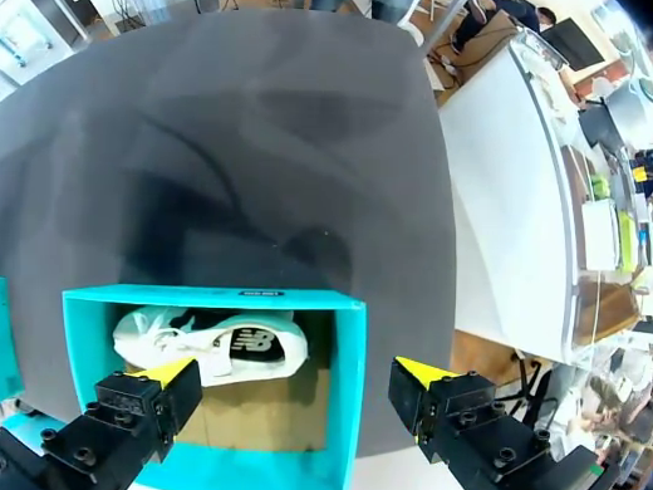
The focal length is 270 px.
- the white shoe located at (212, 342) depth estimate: 27 cm
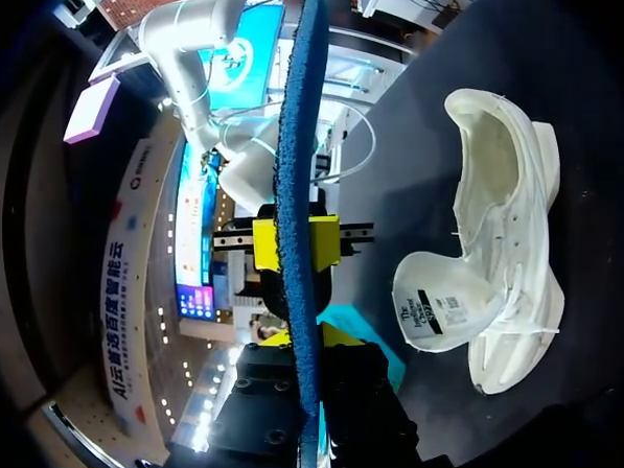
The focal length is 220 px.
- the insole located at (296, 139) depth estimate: 5 cm
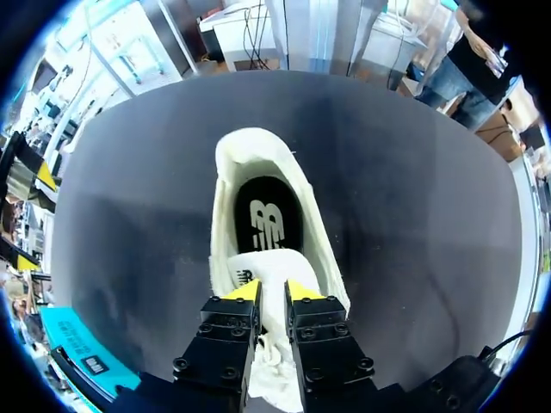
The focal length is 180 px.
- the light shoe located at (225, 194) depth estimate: 13 cm
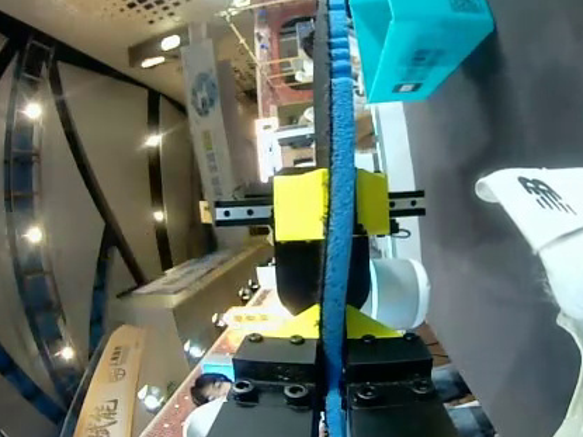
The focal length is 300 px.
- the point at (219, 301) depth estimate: 651 cm
